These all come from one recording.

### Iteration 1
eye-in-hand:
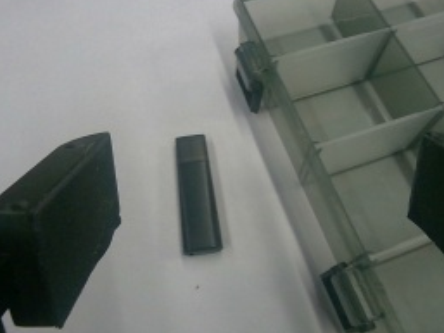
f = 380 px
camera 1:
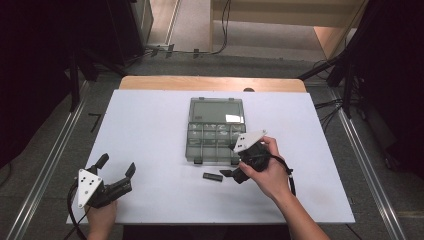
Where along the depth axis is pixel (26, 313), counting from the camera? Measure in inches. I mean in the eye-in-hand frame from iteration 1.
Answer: 2.8
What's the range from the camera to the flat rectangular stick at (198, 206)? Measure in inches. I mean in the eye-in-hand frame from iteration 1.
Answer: 7.1

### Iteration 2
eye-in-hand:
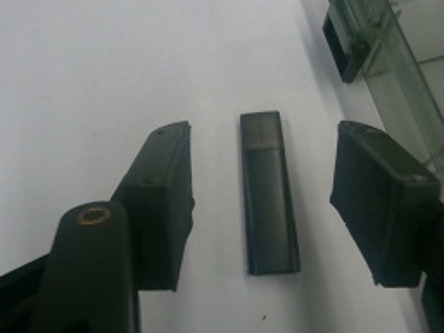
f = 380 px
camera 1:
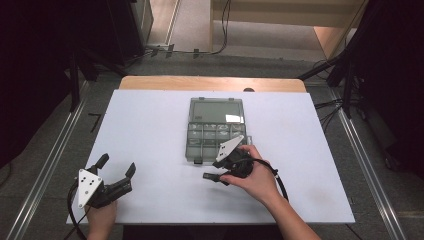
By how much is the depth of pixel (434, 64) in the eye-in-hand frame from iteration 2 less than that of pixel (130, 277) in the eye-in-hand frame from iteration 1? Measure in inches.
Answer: 1.0
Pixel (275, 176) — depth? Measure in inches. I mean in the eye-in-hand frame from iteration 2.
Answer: 5.4
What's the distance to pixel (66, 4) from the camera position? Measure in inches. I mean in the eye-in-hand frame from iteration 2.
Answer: 7.0
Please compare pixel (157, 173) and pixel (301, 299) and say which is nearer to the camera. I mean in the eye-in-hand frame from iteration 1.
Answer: pixel (301, 299)
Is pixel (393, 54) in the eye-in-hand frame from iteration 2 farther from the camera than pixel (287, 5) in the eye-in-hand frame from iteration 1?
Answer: no
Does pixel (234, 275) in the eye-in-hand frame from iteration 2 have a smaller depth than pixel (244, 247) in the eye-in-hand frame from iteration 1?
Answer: yes
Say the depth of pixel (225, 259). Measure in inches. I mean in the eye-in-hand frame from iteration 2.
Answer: 5.4
